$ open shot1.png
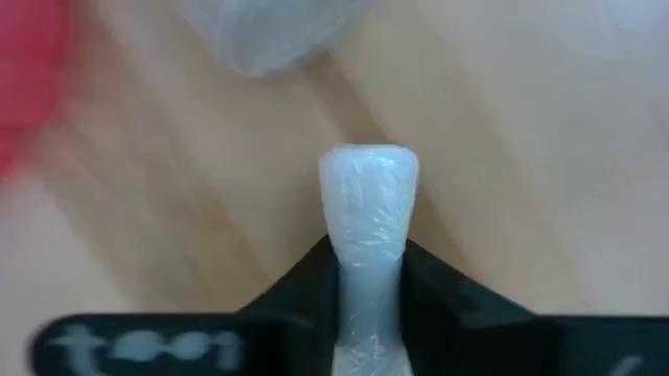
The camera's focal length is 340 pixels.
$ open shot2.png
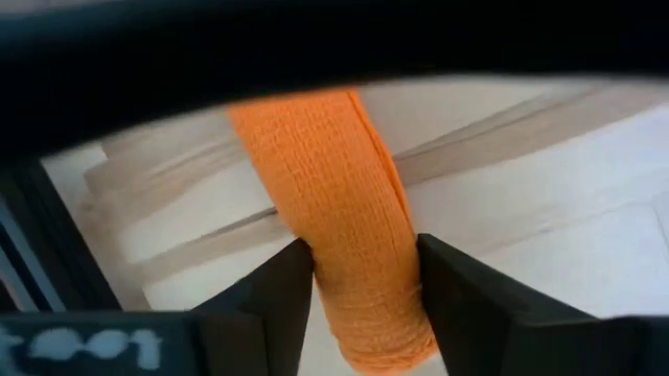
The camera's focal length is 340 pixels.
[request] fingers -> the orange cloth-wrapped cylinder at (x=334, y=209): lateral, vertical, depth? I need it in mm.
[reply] 11 millimetres left, then 18 millimetres up, then 10 millimetres back
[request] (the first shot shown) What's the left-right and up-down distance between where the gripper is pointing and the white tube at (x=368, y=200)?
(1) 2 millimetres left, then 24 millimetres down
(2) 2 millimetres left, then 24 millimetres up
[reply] (2) 2 millimetres left, then 24 millimetres up
